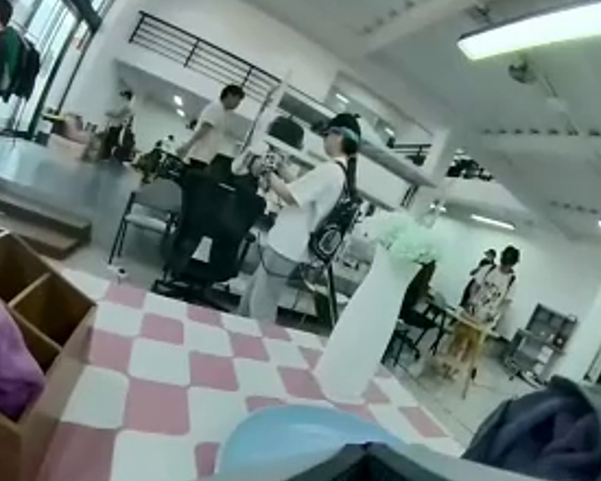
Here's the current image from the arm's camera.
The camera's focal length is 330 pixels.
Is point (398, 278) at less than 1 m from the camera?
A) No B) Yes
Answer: B
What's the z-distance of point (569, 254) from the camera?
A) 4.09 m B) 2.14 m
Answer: A
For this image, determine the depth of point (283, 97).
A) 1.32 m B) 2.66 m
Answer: B
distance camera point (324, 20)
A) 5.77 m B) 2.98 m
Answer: B
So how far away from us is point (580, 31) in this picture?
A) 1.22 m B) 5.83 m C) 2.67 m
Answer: A
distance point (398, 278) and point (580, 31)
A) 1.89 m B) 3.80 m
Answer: A
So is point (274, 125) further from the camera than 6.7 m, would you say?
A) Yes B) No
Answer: B
